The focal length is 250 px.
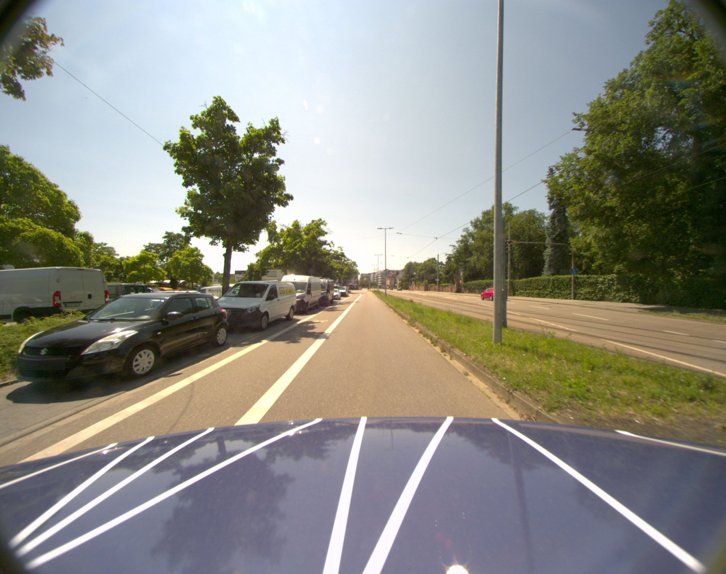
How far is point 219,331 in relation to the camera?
7.00m

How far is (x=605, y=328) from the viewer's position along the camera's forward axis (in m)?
10.4

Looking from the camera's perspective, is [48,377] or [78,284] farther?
[78,284]

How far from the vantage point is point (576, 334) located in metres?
8.92

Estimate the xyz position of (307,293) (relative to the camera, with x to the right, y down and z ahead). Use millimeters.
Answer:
(-3604, 242, 16064)

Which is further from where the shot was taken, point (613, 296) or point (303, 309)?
point (613, 296)

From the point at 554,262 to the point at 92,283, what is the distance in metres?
38.7

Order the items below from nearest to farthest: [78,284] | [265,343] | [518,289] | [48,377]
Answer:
[48,377], [265,343], [78,284], [518,289]

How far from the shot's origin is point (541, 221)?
4213 cm

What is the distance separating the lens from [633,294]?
19401 millimetres

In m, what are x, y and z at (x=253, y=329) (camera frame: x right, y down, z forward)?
(-3.94, 1.40, 9.03)

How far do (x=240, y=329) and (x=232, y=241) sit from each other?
5503 millimetres

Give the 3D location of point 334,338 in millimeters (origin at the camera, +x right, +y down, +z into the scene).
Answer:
(-987, 1623, 8505)

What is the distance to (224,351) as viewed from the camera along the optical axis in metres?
7.12

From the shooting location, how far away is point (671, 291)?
1676cm

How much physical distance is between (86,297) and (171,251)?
4902cm

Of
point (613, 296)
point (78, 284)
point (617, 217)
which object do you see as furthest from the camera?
point (613, 296)

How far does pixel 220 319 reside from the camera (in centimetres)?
699

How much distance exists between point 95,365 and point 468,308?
20.5 m

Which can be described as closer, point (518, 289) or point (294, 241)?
point (294, 241)

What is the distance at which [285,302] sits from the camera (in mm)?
11772

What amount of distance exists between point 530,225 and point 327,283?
37.2 m

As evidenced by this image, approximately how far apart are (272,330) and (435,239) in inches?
595
